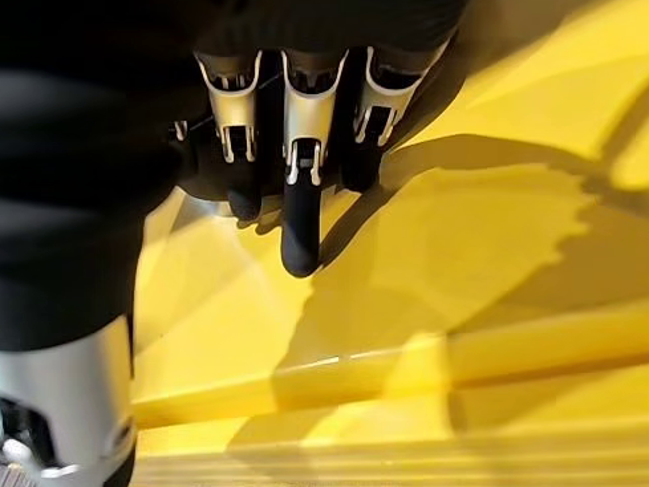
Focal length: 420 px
Could you work out the distance between the spot at pixel 402,431 and the spot at pixel 321,181 in centimetres? 7.8 cm
Could you work out the distance between the spot at pixel 47,364 and the spot at pixel 430,312 in centimetres? 7.8 cm
Could you work out the distance between the spot at pixel 315,36 and the spot at pixel 351,16 in centimetres? 0.7 cm
Is the spot at pixel 351,16 out past 3.8 cm from the camera? yes
Who is nearer to the camera, the spot at pixel 430,312 or the spot at pixel 315,36? the spot at pixel 315,36
Which of these two is further from the camera: the spot at pixel 402,431, the spot at pixel 321,181? the spot at pixel 321,181
Depth estimate for the spot at pixel 47,364, please. Report lengths in centimetres. 5.7 cm
